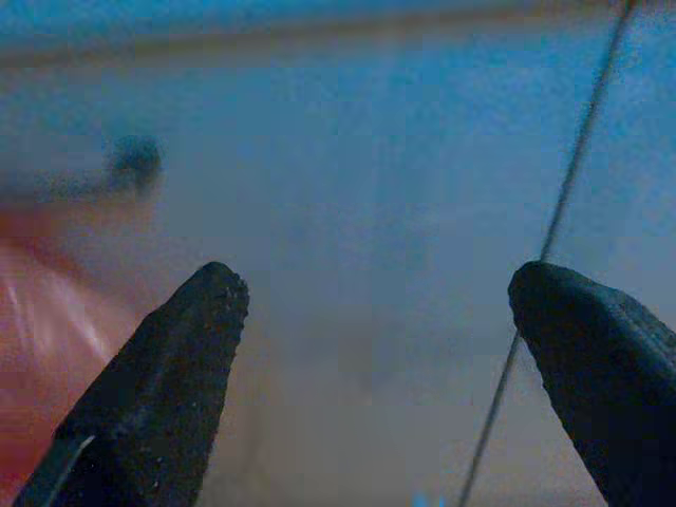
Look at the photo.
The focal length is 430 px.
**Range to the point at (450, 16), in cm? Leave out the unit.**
15.9

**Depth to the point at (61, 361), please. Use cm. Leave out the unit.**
20.2

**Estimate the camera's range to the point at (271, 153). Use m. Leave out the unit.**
0.202

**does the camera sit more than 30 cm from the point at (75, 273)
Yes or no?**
no

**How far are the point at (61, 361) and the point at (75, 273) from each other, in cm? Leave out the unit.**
4.3

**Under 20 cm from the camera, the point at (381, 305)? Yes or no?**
no

